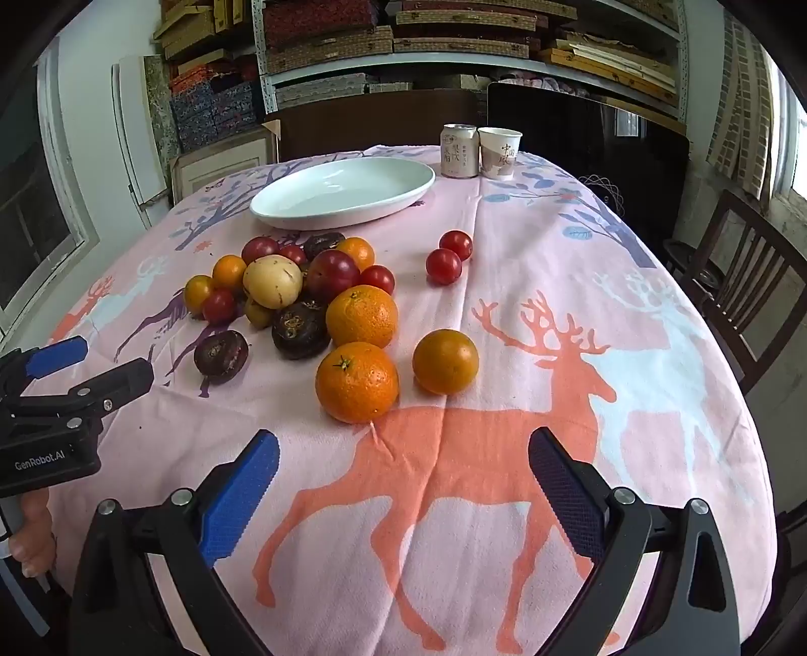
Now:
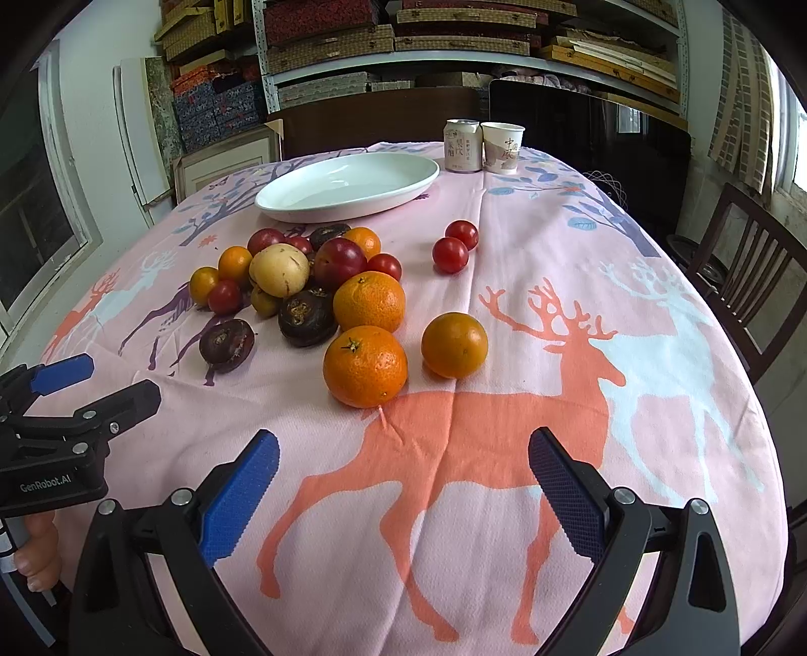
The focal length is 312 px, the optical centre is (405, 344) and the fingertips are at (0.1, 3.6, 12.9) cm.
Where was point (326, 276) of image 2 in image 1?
[319, 289]
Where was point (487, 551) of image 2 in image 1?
[474, 565]
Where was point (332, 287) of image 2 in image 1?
[325, 300]
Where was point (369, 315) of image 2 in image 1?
[361, 330]
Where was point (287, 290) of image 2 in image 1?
[280, 302]
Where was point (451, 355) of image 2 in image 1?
[442, 372]
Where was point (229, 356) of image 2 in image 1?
[223, 368]
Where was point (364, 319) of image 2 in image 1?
[356, 334]
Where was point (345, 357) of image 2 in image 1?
[336, 375]
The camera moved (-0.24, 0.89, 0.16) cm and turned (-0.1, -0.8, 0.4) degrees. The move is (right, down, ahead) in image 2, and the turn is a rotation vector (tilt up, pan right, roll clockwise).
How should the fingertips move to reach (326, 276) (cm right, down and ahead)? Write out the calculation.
In image 1: (319, 289)
Lens distortion: small
Without the rotation = (319, 289) rotated by (0.1, 0.8, -0.4) degrees = (323, 289)
Disparity in y = 289 − 276 = 13 px
Pixels from centre = 289 − 344 = -55 px
Depth = (focal length × move down − pixels from centre × move ahead) / disparity = (312 × 0.89 − (-55) × 0.16) / 13 = (277.68 − (-8.8)) / 13 = 286.48 / 13 = 22.0 cm
Right of the camera ≈ -5.8 cm
Down from the camera ≈ -5.0 cm
Offset = (right, down, depth) − fingertips = (-5.8, -5.0, 22.0) − (0.1, 3.6, 12.9) = (-5.9, -8.6, 9.1) cm
Would closing now pinch that exact spot? no
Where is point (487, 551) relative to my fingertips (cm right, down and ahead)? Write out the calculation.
In image 1: (474, 565)
Lens distortion: too large to triangulate
Estimated depth ≈ 11.0 cm
Right of the camera ≈ 3.6 cm
Down from the camera ≈ 9.0 cm
Offset = (right, down, depth) − fingertips = (3.6, 9.0, 11.0) − (0.1, 3.6, 12.9) = (3.5, 5.4, -1.9) cm
Would closing now pinch that exact spot? no
